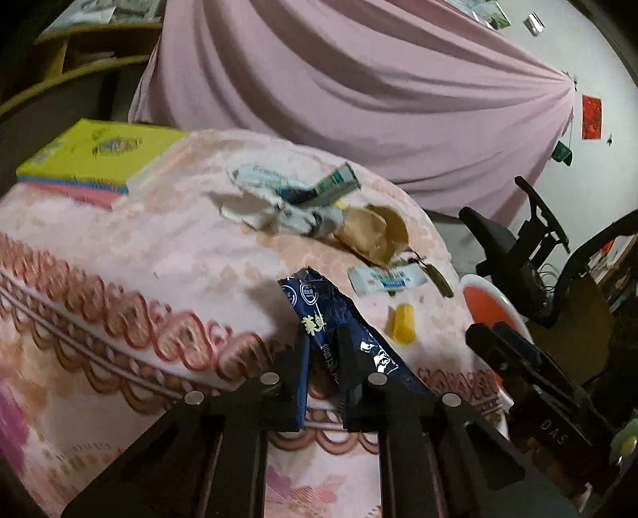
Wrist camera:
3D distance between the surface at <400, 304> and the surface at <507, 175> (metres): 1.28
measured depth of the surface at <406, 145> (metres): 0.86
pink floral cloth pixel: <191, 247>
